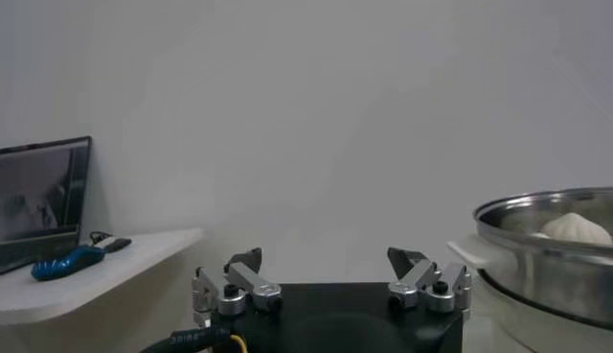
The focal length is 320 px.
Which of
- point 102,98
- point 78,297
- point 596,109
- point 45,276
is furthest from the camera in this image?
point 102,98

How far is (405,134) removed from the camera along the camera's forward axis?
2.098 ft

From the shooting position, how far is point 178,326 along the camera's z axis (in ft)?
2.372

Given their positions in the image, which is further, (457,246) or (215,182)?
(215,182)

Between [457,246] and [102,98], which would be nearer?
[457,246]

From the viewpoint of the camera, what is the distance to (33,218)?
67.5 centimetres

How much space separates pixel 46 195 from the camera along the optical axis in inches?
26.81

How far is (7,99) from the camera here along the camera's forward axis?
71.5 centimetres

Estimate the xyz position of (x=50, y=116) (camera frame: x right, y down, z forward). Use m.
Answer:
(-0.590, -0.143, 0.709)

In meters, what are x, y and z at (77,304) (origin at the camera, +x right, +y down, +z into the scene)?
(-0.266, 0.143, 0.357)

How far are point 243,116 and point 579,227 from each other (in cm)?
59.1

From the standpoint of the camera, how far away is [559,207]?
0.475 meters

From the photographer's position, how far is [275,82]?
0.654 m

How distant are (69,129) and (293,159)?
0.518 meters

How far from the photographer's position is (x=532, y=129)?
2.030ft

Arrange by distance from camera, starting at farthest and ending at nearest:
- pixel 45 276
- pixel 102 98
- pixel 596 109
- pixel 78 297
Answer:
1. pixel 102 98
2. pixel 596 109
3. pixel 45 276
4. pixel 78 297

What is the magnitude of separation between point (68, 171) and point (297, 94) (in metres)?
0.531

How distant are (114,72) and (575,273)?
841 millimetres

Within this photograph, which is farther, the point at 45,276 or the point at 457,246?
the point at 45,276

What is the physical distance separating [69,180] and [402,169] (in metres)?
0.718

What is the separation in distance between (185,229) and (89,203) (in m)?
0.255

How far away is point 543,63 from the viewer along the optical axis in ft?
1.989

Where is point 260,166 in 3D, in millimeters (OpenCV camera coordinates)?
(-105, -28, 671)
